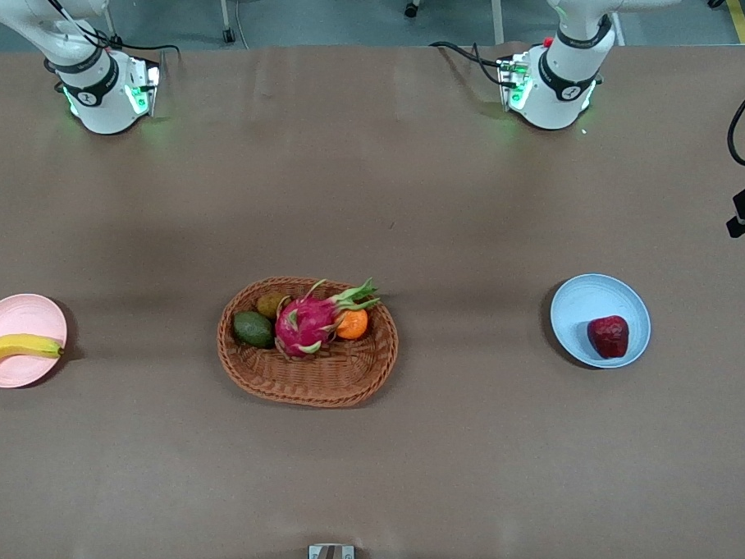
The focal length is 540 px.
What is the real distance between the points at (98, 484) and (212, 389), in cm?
26.8
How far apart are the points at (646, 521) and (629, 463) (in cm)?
10.1
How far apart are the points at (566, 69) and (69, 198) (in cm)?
112.2
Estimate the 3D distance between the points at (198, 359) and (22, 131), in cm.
73.1
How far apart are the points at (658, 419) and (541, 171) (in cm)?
57.6
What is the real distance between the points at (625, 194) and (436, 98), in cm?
48.9
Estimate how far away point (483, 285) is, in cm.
114.4
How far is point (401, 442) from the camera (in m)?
1.03
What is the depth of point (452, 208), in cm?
121.4
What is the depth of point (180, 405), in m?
1.07
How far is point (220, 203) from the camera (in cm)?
122.6
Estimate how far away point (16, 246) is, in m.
1.19
